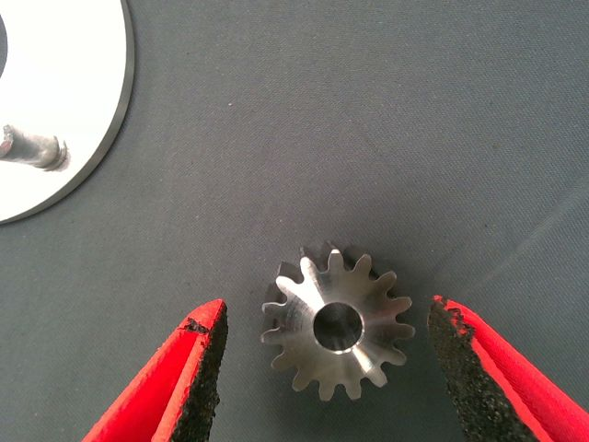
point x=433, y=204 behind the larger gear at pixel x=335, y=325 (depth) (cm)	3.4
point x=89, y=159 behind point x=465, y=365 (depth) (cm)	6.0
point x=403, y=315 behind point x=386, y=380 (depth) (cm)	3.6
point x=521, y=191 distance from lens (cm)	13.9
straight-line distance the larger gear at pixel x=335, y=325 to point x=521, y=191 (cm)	9.4
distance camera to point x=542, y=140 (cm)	13.8
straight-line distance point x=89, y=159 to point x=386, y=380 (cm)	13.0
